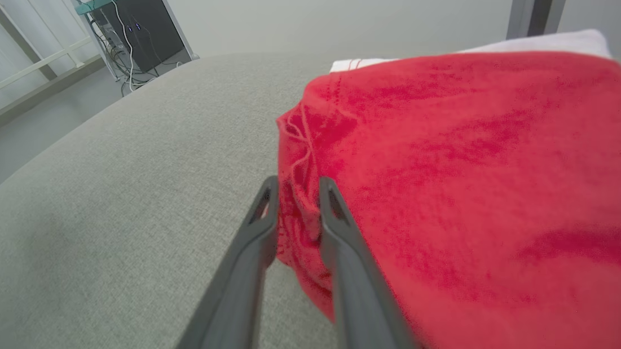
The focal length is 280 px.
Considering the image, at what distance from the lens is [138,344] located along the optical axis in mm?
144

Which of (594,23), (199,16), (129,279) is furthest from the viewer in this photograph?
(199,16)

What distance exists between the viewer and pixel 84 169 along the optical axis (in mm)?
304

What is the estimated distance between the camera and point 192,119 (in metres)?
0.352

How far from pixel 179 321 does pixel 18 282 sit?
0.186 meters

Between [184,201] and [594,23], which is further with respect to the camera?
[594,23]

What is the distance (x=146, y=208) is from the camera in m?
0.234

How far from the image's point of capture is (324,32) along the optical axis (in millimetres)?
733

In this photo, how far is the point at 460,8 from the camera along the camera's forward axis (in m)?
0.549

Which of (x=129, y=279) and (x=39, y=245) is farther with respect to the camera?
(x=39, y=245)

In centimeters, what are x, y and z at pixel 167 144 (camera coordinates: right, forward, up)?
(-16.8, 31.6, 3.5)

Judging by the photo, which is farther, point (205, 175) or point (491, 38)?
point (491, 38)

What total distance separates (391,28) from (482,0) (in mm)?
179

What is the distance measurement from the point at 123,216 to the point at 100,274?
0.057 meters

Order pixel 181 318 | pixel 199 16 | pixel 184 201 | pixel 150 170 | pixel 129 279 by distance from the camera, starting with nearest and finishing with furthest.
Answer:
1. pixel 181 318
2. pixel 129 279
3. pixel 184 201
4. pixel 150 170
5. pixel 199 16

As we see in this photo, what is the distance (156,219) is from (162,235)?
0.024m

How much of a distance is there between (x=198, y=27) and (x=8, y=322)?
1022 millimetres

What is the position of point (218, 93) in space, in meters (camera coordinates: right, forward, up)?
(-0.129, 0.383, 0.112)

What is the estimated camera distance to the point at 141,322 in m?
0.154

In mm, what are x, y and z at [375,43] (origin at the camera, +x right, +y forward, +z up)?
(154, 680, 313)

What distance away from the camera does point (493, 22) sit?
53.6 centimetres

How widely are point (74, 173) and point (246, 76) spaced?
24.8cm

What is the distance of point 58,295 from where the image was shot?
0.188 meters
